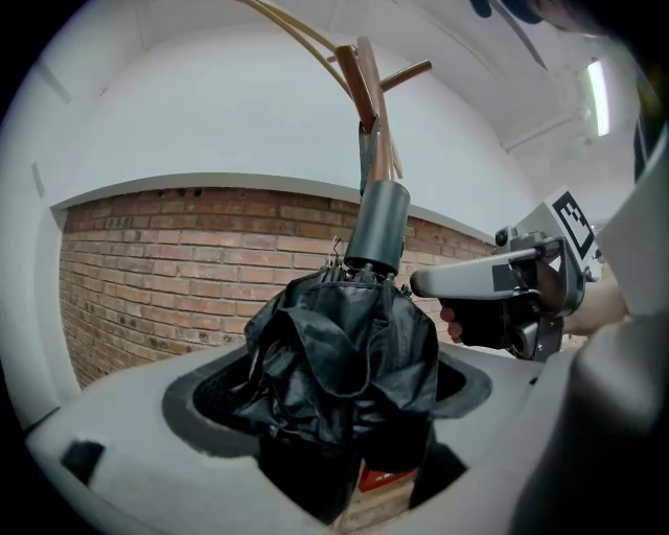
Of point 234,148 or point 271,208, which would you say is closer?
point 234,148

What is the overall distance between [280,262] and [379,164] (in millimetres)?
455

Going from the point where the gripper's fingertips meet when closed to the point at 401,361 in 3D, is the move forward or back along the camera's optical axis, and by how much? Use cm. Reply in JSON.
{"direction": "back", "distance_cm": 3.2}

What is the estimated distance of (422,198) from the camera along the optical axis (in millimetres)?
537

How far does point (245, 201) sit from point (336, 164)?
1.109 feet

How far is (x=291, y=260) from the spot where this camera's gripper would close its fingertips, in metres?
0.459

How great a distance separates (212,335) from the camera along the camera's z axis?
17.56 inches

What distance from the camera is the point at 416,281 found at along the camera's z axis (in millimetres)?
122

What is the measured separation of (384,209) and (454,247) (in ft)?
2.987

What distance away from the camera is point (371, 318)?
0.084m

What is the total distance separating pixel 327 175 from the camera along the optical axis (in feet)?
1.423

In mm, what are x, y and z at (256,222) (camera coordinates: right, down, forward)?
(-274, -157, 503)

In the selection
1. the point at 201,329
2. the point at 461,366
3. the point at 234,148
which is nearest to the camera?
the point at 461,366

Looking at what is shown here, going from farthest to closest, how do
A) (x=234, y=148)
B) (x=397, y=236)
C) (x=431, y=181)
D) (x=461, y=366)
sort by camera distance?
(x=431, y=181), (x=234, y=148), (x=397, y=236), (x=461, y=366)

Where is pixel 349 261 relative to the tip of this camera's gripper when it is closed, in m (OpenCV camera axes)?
(0.002, -0.057, 0.003)

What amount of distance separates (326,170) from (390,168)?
35.6 cm

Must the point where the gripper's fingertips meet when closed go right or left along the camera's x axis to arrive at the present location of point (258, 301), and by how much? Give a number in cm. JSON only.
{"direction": "left", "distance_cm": 26.9}

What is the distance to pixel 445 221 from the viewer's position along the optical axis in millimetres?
623

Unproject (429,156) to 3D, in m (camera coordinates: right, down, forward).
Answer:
(0.423, -0.504, 0.567)

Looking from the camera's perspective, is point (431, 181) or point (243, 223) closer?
point (243, 223)

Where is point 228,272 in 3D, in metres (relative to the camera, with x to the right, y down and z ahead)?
(-0.362, 0.017, 0.473)

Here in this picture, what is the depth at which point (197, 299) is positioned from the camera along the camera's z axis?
17.20 inches

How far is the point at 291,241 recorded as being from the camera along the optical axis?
53.4 cm

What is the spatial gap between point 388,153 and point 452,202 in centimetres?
66.8

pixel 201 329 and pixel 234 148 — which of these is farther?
pixel 201 329

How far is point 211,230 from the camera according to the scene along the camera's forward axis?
0.459 meters

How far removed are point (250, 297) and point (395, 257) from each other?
20.34 inches
